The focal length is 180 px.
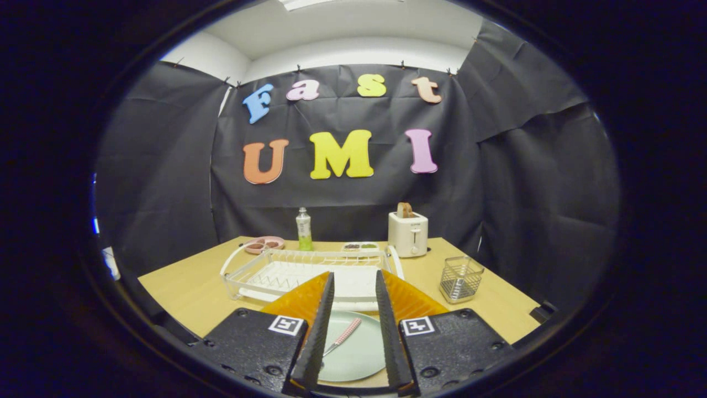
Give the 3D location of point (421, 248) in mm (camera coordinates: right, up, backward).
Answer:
(232, -192, -615)

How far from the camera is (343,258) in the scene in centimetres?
61.1

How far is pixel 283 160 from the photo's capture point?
36.22 inches

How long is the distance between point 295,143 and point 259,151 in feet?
0.78

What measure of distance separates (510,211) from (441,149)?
0.59m

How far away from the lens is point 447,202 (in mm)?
982

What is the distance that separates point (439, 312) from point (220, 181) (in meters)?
1.27

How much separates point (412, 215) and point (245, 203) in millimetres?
915

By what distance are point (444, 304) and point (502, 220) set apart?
0.75 metres

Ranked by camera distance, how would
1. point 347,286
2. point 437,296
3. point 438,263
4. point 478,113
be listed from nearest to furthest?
point 437,296 < point 347,286 < point 438,263 < point 478,113

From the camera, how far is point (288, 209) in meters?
0.93

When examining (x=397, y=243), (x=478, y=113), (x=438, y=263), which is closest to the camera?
(x=438, y=263)

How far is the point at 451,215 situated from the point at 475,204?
7.25 inches

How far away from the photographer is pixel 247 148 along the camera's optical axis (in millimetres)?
900

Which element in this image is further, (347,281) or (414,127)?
(414,127)

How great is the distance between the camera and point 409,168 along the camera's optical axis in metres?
0.96

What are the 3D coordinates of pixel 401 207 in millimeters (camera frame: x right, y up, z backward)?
(177, -20, -729)

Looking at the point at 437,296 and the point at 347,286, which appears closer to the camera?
the point at 437,296

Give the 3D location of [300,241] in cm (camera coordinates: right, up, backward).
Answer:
(-24.1, -18.3, -70.1)

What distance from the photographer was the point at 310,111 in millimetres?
916

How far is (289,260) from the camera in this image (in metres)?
0.55

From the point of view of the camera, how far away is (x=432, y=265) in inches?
20.86
